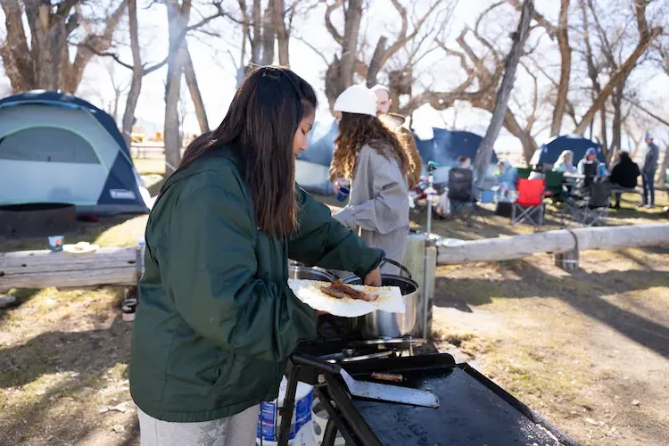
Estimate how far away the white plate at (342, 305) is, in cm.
158.7
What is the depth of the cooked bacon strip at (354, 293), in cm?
171.2
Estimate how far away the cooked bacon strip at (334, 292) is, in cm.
164.8
